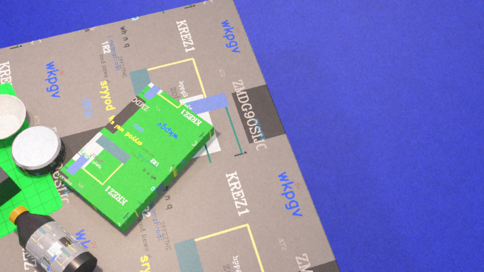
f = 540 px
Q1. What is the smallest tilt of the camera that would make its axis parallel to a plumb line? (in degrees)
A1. 28

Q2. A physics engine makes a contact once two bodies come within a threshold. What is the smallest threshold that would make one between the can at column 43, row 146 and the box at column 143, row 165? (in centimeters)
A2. 2.0

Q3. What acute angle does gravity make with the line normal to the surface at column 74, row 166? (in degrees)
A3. 0

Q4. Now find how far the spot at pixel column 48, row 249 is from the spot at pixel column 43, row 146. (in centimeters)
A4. 19.4

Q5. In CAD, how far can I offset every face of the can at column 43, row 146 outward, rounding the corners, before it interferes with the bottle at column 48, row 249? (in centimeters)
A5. 6.6

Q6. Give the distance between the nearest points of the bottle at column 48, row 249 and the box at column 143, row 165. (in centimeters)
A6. 5.7

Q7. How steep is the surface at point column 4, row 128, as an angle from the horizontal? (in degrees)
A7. 0

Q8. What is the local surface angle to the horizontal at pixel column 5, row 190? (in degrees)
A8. 90

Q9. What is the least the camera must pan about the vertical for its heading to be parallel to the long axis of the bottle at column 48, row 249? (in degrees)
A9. 51

